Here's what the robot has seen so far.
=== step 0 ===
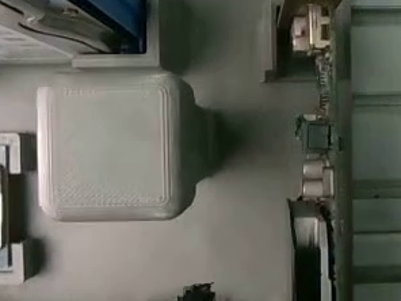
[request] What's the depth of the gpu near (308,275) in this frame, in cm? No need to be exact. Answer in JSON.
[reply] {"value_cm": 16}
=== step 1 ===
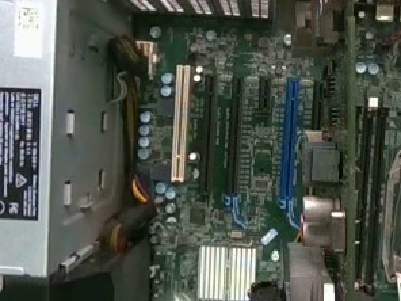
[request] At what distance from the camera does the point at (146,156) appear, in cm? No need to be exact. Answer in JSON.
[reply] {"value_cm": 41}
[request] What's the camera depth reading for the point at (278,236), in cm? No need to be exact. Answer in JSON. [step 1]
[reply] {"value_cm": 40}
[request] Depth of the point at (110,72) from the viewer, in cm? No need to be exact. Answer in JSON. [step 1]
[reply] {"value_cm": 37}
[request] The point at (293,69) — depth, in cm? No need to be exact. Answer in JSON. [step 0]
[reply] {"value_cm": 22}
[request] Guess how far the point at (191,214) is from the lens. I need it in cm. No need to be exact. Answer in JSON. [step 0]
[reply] {"value_cm": 24}
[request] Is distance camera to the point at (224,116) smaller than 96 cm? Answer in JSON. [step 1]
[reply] {"value": true}
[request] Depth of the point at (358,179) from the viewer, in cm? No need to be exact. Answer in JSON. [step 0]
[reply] {"value_cm": 24}
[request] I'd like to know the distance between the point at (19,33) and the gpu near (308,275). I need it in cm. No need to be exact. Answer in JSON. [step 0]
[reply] {"value_cm": 11}
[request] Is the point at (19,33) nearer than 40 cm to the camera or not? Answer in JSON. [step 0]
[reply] {"value": true}
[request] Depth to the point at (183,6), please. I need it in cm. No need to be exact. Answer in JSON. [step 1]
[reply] {"value_cm": 37}
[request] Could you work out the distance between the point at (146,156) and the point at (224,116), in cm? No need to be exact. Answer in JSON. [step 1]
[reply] {"value_cm": 6}
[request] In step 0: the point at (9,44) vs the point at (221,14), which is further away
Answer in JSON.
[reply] {"value": "point at (221,14)"}
